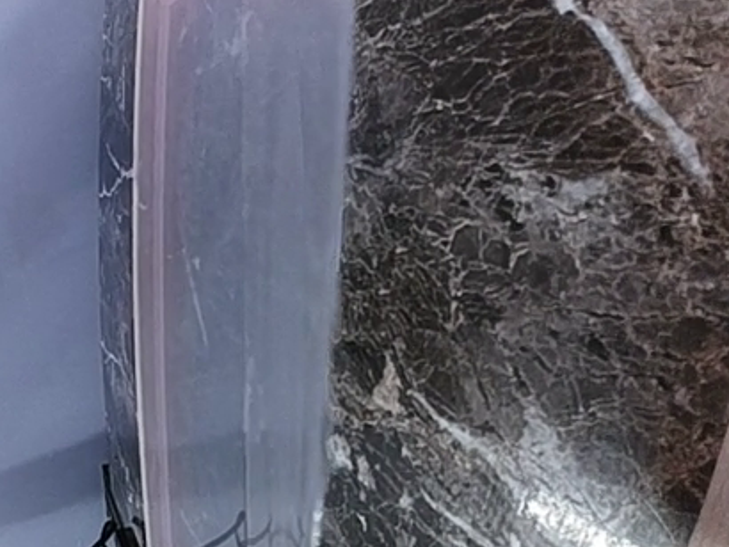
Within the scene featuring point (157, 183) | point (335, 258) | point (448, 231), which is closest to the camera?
point (448, 231)

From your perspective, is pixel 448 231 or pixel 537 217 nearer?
pixel 537 217

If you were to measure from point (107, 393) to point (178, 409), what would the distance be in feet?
1.069

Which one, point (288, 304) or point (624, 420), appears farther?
point (288, 304)

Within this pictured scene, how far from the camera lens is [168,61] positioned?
314mm

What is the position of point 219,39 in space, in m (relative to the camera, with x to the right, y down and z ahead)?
(-0.061, -0.103, 0.247)

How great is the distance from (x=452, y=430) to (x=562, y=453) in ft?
0.106

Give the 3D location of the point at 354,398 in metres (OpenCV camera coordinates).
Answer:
(-0.003, 0.035, 0.170)

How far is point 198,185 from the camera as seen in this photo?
0.283 metres

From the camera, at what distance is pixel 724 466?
77mm

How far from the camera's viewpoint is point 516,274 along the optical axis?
117 mm

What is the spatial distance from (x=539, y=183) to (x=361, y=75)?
0.225 feet

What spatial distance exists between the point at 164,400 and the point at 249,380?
134mm

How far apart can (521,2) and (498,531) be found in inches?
4.26

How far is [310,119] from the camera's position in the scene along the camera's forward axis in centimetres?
18.5

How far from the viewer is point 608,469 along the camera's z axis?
98mm

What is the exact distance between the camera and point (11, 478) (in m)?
0.629

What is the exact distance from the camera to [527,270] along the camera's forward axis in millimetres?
115

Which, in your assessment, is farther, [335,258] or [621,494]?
[335,258]

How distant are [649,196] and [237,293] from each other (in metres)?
0.186

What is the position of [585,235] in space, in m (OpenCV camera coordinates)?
(0.039, -0.007, 0.102)

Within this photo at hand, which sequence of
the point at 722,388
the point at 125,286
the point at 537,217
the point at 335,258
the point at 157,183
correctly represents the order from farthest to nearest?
the point at 125,286, the point at 157,183, the point at 335,258, the point at 537,217, the point at 722,388

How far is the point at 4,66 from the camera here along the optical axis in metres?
0.533
